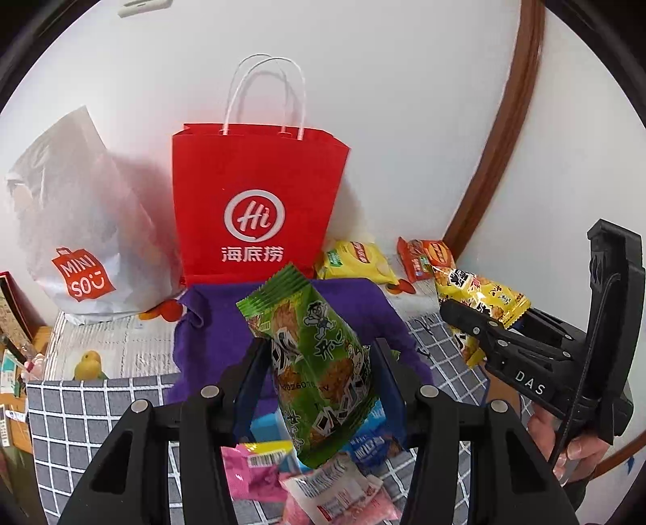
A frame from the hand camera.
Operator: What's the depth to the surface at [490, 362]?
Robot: It's roughly 10.9 centimeters from the lens.
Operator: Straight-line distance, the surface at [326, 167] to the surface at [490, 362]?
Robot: 28.7 centimeters or so.
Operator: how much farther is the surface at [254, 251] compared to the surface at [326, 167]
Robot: The gap is 6.5 centimeters.
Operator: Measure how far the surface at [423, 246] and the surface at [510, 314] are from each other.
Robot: Around 49.2 centimeters.
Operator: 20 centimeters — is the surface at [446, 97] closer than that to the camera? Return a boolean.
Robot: false
